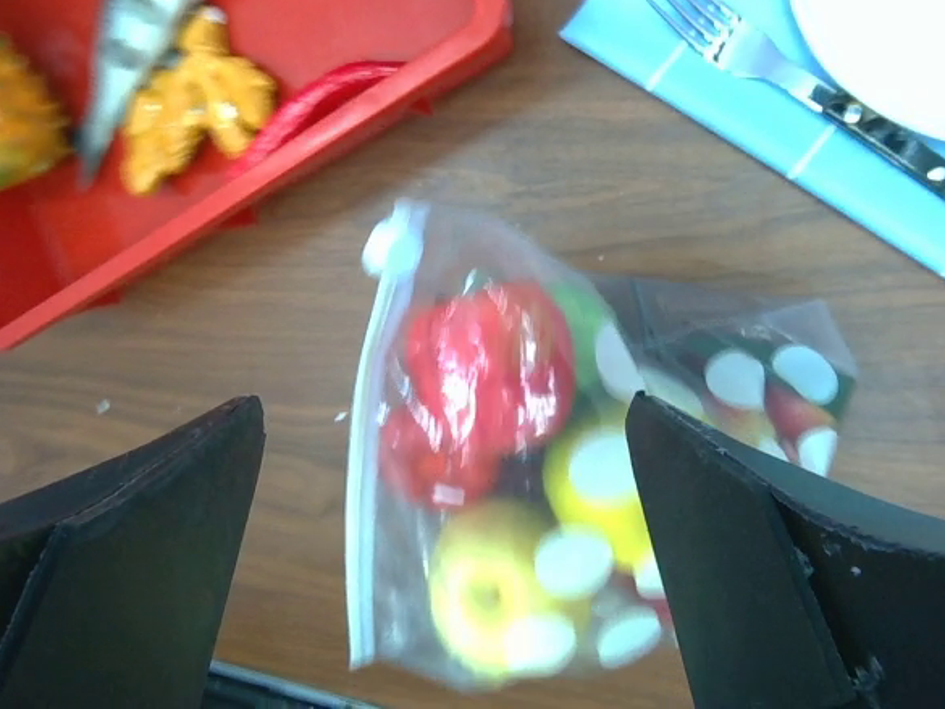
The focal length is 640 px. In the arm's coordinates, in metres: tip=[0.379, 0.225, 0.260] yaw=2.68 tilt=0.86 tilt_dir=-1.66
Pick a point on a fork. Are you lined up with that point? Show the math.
Fork: pixel (706, 23)
Going straight down, the gripper lands at: (536, 362)
Error right in the picture ≈ 0.048 m
Error up in the picture ≈ 0.155 m
Picture right, in the arm's axes = (cos(yaw), sin(yaw)) = (cos(2.68), sin(2.68)) = (-0.895, 0.445)
Picture up, in the arm's axes = (-sin(yaw), cos(yaw)) = (-0.445, -0.895)
Move = error right × picture right + error up × picture up = 0.048 × (-0.895, 0.445) + 0.155 × (-0.445, -0.895) = (-0.112, -0.117) m
Target = tip + move = (0.379, 0.225) + (-0.112, -0.117) = (0.267, 0.108) m
Distance to move = √((-0.112)² + (-0.117)²) = 0.162 m
Lined up (within 0.02 m)? 0.162 ≥ 0.02, so no
